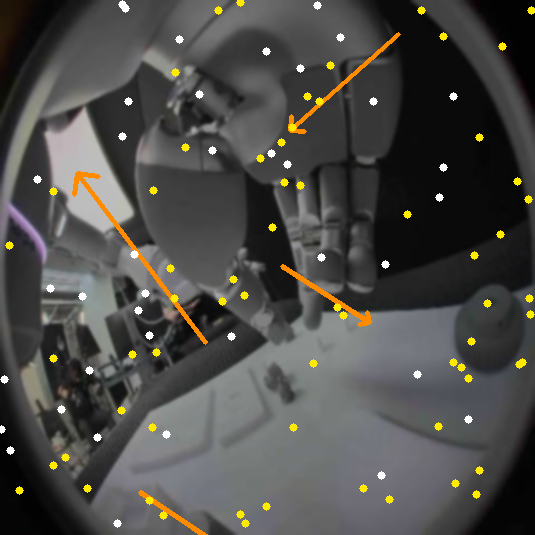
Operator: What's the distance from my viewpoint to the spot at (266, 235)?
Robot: Maybe 1.301m.
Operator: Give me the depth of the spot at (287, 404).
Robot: Approximately 0.116m.
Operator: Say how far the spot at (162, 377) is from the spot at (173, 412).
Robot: The distance is about 0.340m.
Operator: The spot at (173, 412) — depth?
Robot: I'd estimate 0.163m.
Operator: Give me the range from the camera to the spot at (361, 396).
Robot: The spot at (361, 396) sits about 0.083m away.
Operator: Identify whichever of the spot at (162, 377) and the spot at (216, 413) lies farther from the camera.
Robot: I'd go with the spot at (162, 377).
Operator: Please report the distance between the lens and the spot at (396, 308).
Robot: About 0.143m.
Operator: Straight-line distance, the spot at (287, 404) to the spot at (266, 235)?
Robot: Straight line: 1.230m.
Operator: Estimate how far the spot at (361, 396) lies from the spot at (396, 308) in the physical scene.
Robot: About 0.112m, straight-line.
